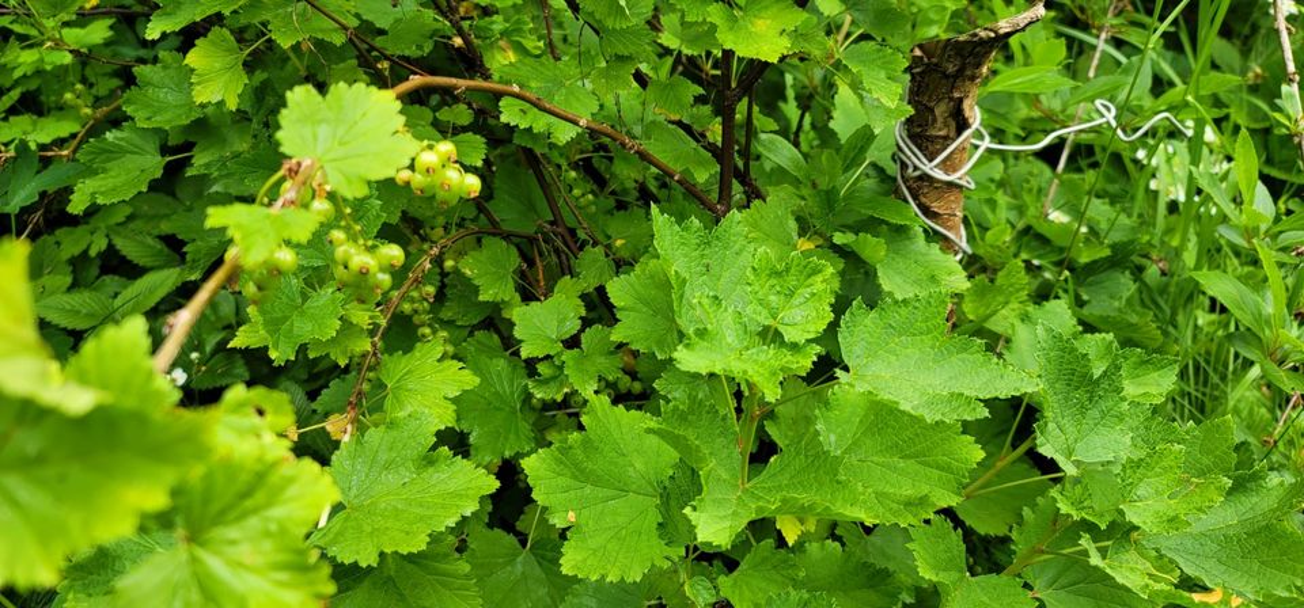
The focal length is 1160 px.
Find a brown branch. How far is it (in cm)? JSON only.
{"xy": [565, 117], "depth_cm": 57.4}
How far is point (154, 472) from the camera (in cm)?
30.1
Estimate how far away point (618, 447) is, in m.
0.535
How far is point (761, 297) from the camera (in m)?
0.499
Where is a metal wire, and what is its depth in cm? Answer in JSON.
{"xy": [984, 143], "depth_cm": 71.9}
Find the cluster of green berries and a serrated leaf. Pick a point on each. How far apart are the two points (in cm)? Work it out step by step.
Cluster of green berries: at (439, 174), depth ≈ 46.5 cm
Serrated leaf: at (922, 360), depth ≈ 50.5 cm
Difference across the image ≈ 21.7 cm
Depth difference = 50.5 - 46.5 = 4.0 cm
Distance = √(difference across the image² + depth difference²) = √(21.7² + 4.0²) = 22.1 cm
